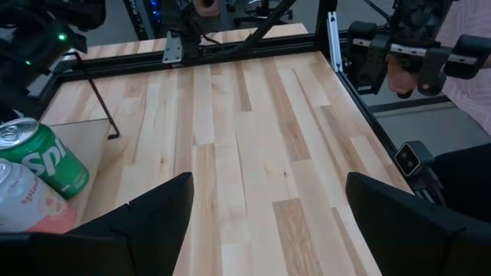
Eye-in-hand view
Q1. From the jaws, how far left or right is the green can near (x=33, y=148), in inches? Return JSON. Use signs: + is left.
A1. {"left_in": 10.7}

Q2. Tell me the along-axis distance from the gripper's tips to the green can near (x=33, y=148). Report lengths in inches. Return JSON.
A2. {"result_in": 7.1}

